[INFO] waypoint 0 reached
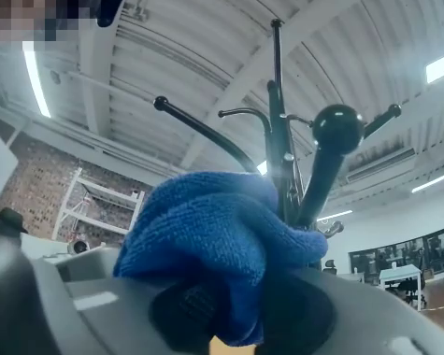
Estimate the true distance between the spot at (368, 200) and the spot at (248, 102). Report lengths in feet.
Roughly 14.9 feet.

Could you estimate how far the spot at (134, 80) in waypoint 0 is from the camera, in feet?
Somewhere near 5.0 feet.

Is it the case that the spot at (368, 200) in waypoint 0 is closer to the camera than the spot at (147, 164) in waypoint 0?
no

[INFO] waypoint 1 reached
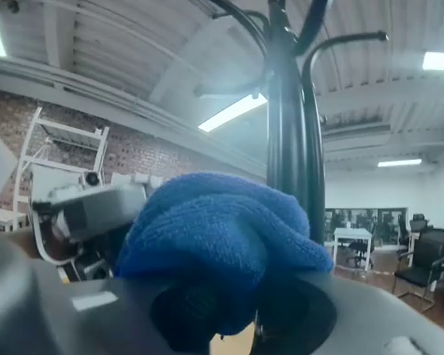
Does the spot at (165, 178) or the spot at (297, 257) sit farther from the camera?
The spot at (165, 178) is more distant.

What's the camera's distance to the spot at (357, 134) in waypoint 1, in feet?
6.3 feet or so.

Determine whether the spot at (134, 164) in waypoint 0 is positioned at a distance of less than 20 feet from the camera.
yes

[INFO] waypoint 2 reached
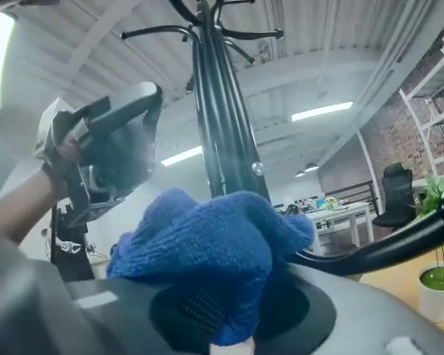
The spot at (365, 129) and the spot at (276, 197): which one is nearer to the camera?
That would be the spot at (365, 129).

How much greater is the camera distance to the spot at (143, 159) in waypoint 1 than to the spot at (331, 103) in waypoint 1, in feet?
Estimated 2.6 feet.

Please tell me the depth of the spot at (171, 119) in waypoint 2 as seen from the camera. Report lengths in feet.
Depth: 7.5 feet.

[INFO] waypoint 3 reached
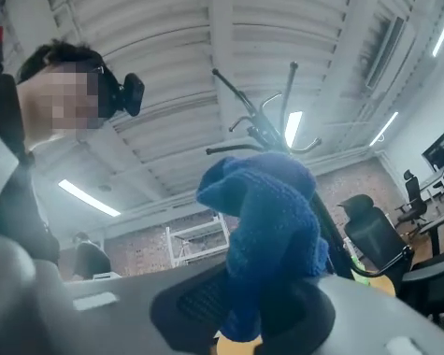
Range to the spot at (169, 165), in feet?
About 8.5 feet from the camera.

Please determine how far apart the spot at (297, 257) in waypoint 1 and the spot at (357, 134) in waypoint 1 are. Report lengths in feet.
It comes to 10.7 feet.

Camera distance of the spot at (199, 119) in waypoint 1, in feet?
9.5 feet or so.

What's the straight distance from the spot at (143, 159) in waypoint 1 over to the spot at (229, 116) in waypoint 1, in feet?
5.4 feet or so.

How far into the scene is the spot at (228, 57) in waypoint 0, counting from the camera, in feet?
Somewhere near 4.0 feet.

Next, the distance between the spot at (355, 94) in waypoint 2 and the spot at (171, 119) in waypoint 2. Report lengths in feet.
Estimated: 12.5 feet.

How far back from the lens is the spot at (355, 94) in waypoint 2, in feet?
6.7 feet.

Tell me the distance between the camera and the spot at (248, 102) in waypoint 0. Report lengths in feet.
It's about 5.4 feet away.

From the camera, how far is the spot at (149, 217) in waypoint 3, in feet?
About 10.2 feet.

